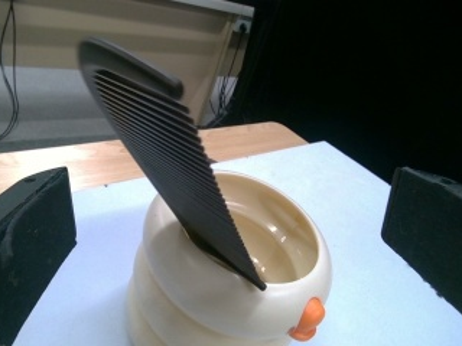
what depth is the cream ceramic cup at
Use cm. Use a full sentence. The range from the camera to the cream ceramic cup is 13.8cm.
